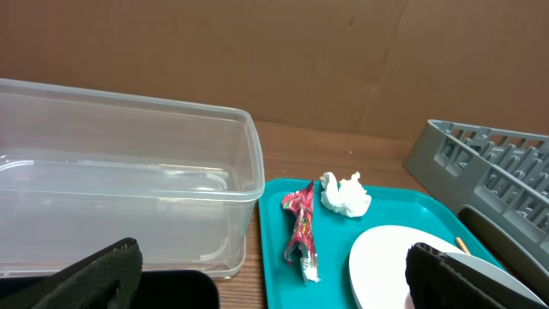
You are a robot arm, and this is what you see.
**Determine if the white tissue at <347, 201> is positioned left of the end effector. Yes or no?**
no

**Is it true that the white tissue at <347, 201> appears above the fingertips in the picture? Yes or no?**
yes

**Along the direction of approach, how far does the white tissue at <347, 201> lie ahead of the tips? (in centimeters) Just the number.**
24.1

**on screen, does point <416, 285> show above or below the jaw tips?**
below

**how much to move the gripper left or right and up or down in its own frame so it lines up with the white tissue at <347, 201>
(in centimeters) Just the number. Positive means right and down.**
(9.9, 15.0)

